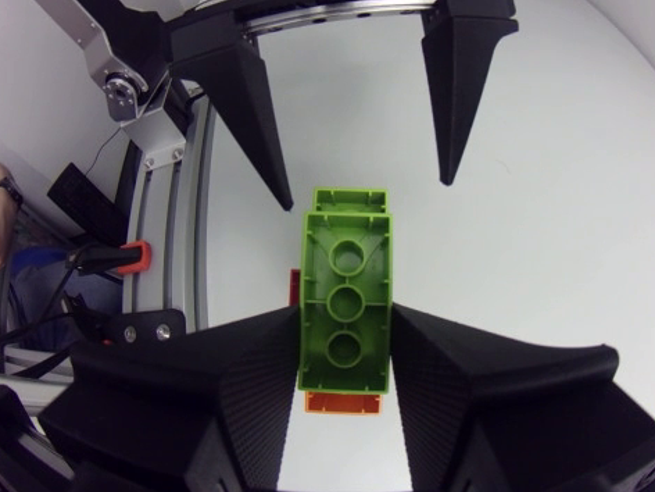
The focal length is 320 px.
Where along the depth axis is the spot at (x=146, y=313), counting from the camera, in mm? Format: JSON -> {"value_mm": 236}
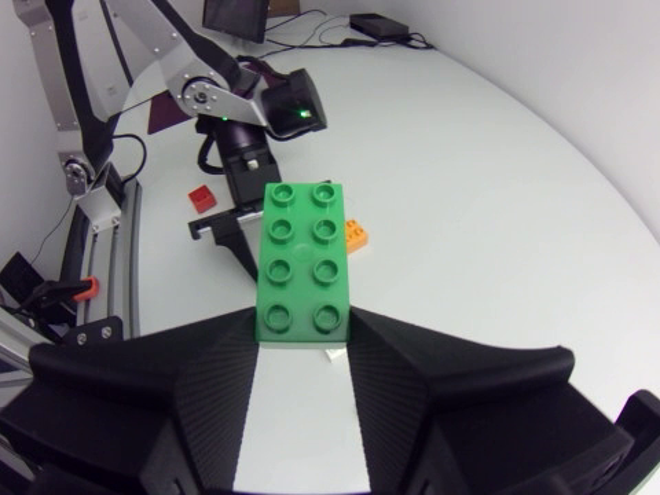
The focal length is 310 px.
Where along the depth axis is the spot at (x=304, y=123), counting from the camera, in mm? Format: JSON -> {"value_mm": 312}
